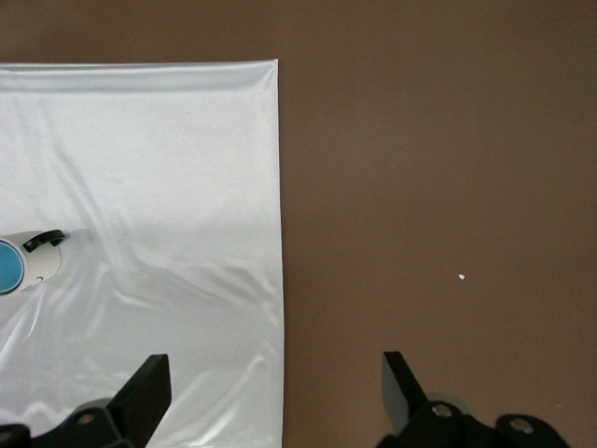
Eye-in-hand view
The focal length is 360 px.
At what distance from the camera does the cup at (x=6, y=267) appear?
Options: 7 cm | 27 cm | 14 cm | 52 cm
52 cm
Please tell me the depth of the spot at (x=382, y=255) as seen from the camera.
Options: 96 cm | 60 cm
60 cm
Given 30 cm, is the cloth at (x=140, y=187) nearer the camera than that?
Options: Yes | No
No
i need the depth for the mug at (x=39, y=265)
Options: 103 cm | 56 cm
56 cm
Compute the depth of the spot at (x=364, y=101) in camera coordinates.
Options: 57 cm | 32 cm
57 cm
